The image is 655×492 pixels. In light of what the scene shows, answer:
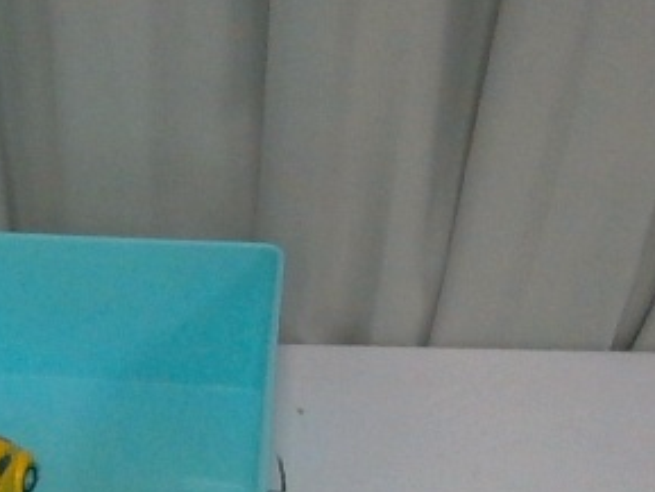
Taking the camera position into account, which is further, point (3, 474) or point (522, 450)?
point (522, 450)

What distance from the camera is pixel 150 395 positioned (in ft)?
1.824

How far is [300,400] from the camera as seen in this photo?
571 millimetres

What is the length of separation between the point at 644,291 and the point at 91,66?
392mm

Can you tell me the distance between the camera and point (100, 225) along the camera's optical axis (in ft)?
1.899

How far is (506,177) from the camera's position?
57.5cm

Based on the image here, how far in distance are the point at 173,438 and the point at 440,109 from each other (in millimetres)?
251

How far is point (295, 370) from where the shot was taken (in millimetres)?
606

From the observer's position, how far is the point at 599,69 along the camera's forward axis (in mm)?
542

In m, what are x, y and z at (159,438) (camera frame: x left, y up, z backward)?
(0.098, -0.113, -0.517)

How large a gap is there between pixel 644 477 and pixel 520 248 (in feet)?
0.521

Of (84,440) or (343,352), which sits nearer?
(84,440)

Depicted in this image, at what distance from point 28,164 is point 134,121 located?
0.076 m

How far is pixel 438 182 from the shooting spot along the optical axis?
0.585 meters

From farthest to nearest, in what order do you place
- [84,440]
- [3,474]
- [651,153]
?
[651,153]
[84,440]
[3,474]

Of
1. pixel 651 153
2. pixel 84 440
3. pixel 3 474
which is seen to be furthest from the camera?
pixel 651 153

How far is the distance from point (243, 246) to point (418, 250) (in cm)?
13.1

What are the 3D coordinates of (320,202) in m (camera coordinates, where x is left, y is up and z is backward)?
(0.005, 0.026, -0.580)

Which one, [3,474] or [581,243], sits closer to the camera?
[3,474]

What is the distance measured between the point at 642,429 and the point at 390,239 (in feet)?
0.640

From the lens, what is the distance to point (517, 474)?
525mm

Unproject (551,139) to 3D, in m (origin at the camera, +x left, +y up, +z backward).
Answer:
(-0.130, 0.061, -0.563)

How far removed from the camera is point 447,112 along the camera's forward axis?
56.5cm
